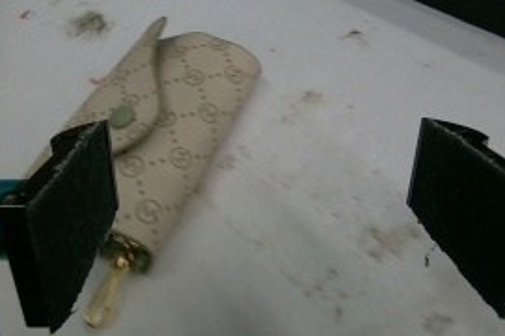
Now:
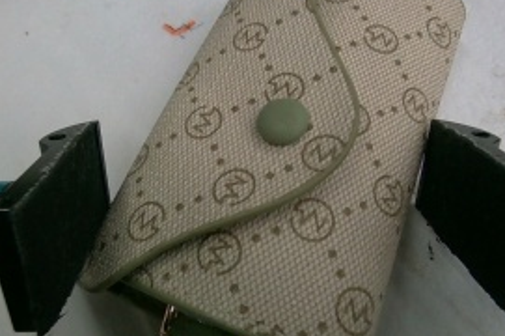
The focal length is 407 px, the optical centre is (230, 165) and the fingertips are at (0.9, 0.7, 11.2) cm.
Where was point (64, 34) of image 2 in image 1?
[27, 87]
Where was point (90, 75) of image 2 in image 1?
[40, 110]
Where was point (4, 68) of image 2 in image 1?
out of view
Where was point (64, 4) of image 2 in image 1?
[29, 69]
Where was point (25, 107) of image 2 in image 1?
out of view
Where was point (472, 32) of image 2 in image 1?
[275, 74]
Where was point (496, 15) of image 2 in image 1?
[292, 64]
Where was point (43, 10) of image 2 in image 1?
[16, 73]
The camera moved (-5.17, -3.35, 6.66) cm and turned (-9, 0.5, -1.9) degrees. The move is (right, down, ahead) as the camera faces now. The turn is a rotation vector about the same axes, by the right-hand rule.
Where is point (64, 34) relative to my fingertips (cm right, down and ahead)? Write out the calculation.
Same point in image 1: (27, 87)
Lens distortion: small
With the camera's turn undone = (27, 87) rotated by (9, -0.5, 1.9) degrees = (17, 10)
Disparity in x = 17 - 64 = -47 px
Pixels from centre = 17 - 230 = -213 px
Depth = (focal length * move right - pixels from centre * move ahead) / disparity = (407 * (-5.17) - (-213) * 6.66) / (-47) = (-2104.19 - (-1418.58)) / (-47) = -685.61 / (-47) = 14.6 cm
Right of the camera = (x - centre x) * depth / focal length = (64 - 230) * 14.6 / 407 = -6.0 cm
Down from the camera = (y - centre y) * depth / focal length = (34 - 165) * 14.6 / 407 = -4.7 cm
Offset = (right, down, depth) - fingertips = (-6.0, -4.7, 14.6) - (0.9, 0.7, 11.2) = (-6.9, -5.4, 3.4) cm
Between the fingers? no
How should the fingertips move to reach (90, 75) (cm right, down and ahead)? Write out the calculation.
Same point in image 1: (40, 110)
Lens distortion: small
With the camera's turn undone = (40, 110) rotated by (9, -0.5, 1.9) degrees = (32, 36)
Disparity in x = 32 - 90 = -58 px
Pixels from centre = 32 - 230 = -198 px
Depth = (focal length * move right - pixels from centre * move ahead) / disparity = (407 * (-5.17) - (-198) * 6.66) / (-58) = (-2104.19 - (-1318.68)) / (-58) = -785.51 / (-58) = 13.5 cm
Right of the camera = (x - centre x) * depth / focal length = (90 - 230) * 13.5 / 407 = -4.6 cm
Down from the camera = (y - centre y) * depth / focal length = (75 - 165) * 13.5 / 407 = -3.0 cm
Offset = (right, down, depth) - fingertips = (-4.6, -3.0, 13.5) - (0.9, 0.7, 11.2) = (-5.5, -3.7, 2.3) cm
Between the fingers? no
